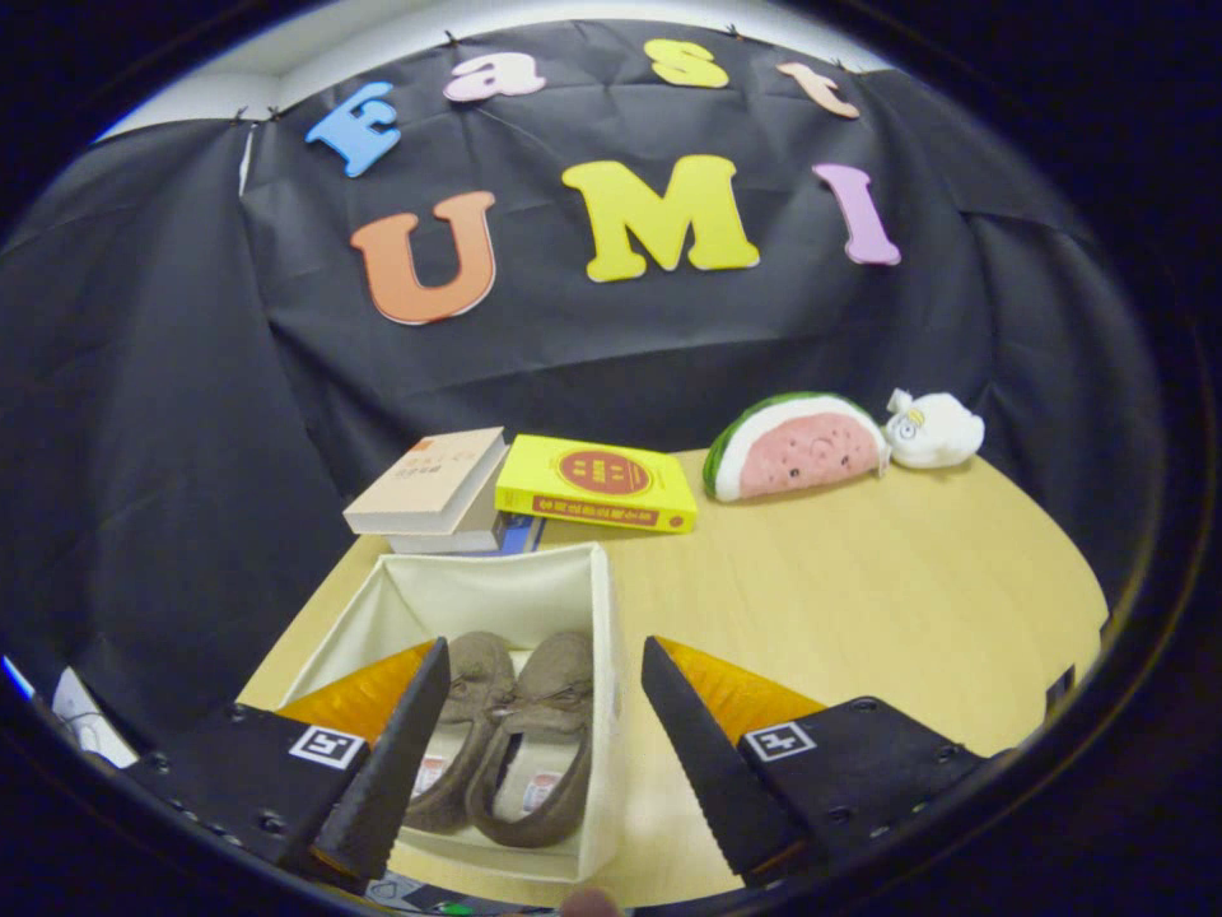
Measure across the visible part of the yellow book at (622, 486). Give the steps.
Actual size ≈ 26.6 cm
Endpoints: (501, 471), (693, 496)
Size in pixels = √((693 − 501)² + (496 − 471)²) = 194 px
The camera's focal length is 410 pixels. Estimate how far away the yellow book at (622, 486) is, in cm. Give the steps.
Depth = focal length × actual size ÷ size in pixels = 410 × 26.6 ÷ 194 = 56.2 cm
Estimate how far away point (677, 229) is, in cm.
66.5
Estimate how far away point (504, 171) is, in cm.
63.7
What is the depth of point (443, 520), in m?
0.505
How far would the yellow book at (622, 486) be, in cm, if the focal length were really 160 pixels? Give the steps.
Depth = focal length × actual size ÷ size in pixels = 160 × 26.6 ÷ 194 = 21.9 cm
